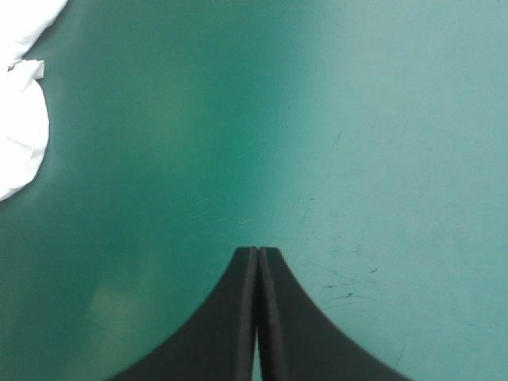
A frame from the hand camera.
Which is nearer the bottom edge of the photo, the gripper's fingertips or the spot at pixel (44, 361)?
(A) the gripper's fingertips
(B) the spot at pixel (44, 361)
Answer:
(B) the spot at pixel (44, 361)
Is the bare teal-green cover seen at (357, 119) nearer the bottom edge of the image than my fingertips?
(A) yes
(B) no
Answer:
(B) no
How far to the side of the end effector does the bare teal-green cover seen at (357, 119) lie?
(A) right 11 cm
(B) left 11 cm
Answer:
(A) right 11 cm
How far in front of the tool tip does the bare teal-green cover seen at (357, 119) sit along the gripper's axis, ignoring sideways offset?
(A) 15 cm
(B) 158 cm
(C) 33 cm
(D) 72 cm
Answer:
(C) 33 cm
